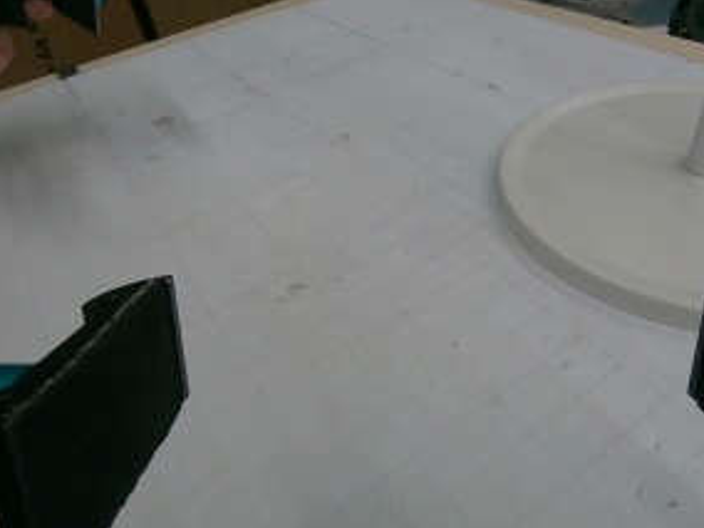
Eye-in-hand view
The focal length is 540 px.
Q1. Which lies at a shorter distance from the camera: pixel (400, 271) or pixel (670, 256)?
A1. pixel (670, 256)

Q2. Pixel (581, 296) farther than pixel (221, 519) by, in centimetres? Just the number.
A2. 4.9

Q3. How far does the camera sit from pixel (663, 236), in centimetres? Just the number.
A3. 23.0

